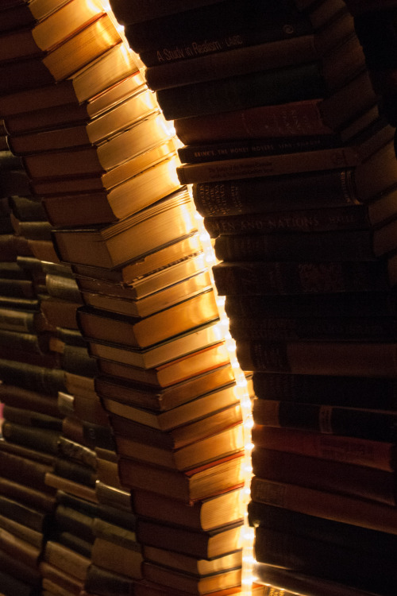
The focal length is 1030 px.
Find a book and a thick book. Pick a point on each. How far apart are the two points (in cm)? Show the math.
Book: at (241, 59), depth ≈ 113.1 cm
Thick book: at (268, 165), depth ≈ 116.5 cm
Gap in the image plane ≈ 11.6 cm
Depth gap = 116.5 - 113.1 = 3.4 cm
Total distance = √(gap in the image plane² + depth gap²) = √(11.6² + 3.4²) = 12.1 cm
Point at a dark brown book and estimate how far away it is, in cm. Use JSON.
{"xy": [125, 230], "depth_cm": 124.5}
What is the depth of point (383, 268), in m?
1.156
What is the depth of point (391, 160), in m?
1.150
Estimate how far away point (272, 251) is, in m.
1.210
